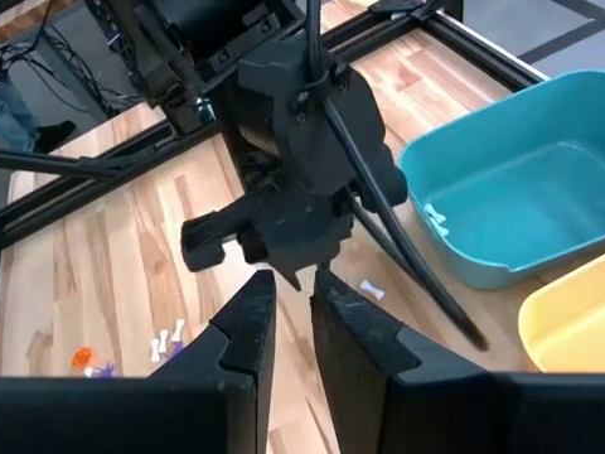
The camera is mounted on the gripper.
Question: Measure the straight-line distance from the surface at (584,358) to the surface at (47,100). Answer in a sentence.
Answer: Measured in 3D, the distance from the surface at (584,358) to the surface at (47,100) is 261 cm.

Question: Could you check which is nearer to the camera, the surface at (542,249) or the surface at (47,100)? Answer in a sentence.
Answer: Of the surface at (542,249) and the surface at (47,100), the one in front from the camera's view is the surface at (542,249).

Question: Camera distance of the surface at (247,47)? Answer in a sentence.
Answer: As far as I can tell, the surface at (247,47) is 23 cm from the camera.

Question: What's the z-distance of the surface at (100,120) from the camera? Answer in a sentence.
Answer: Seen from the camera, the surface at (100,120) lies at a depth of 153 cm.

Question: Is it the surface at (584,358) or the surface at (91,87) that's farther from the camera? Answer in a sentence.
Answer: Measured from the camera, the farther of the surface at (584,358) and the surface at (91,87) is the surface at (91,87).

Question: What's the camera's distance to the surface at (90,217)? Answer in a sentence.
Answer: The camera sees the surface at (90,217) at a depth of 58 cm.

Question: What distance separates the surface at (90,217) from the surface at (100,120)? Answer in a sentence.
Answer: Measured in 3D, the distance from the surface at (90,217) to the surface at (100,120) is 114 cm.

